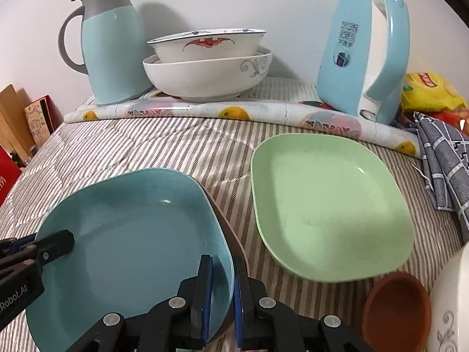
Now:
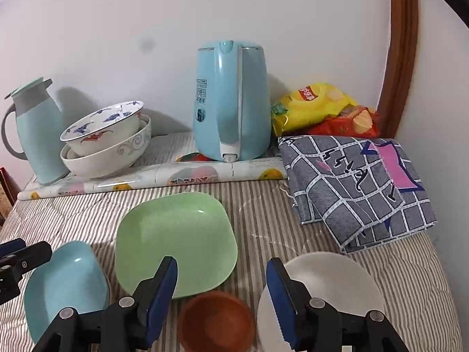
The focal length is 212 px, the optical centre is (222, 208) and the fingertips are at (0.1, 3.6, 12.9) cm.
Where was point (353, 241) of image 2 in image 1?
out of view
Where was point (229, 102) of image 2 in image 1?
[400, 56]
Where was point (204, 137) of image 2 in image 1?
[340, 85]
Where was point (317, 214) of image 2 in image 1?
[452, 202]
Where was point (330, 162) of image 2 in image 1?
[457, 153]
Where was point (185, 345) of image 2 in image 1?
[368, 343]
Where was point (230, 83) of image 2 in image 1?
[402, 39]
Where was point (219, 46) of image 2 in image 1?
out of view
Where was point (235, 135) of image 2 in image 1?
[388, 92]
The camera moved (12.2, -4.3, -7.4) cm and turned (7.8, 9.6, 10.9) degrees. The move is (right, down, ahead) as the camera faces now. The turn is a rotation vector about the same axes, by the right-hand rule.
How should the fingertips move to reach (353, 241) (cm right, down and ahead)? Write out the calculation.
Match in image 1: out of view, so can't triangulate
Depth by eye ~ 23.7 cm
Right of the camera ~ 17.2 cm
Down from the camera ~ 4.3 cm
From the fingertips = (right, down, depth) - fingertips = (17.2, 4.3, 23.7) - (0.1, 3.6, 12.9) = (17.1, 0.7, 10.8) cm
Would closing now pinch that exact spot? no
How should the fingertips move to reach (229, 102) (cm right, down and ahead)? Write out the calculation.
Match in image 1: (400, 56)
Lens distortion: too large to triangulate
Depth by eye ~ 23.4 cm
Right of the camera ~ 0.9 cm
Down from the camera ~ -12.8 cm
From the fingertips = (right, down, depth) - fingertips = (0.9, -12.8, 23.4) - (0.1, 3.6, 12.9) = (0.8, -16.4, 10.5) cm
Would closing now pinch that exact spot? no
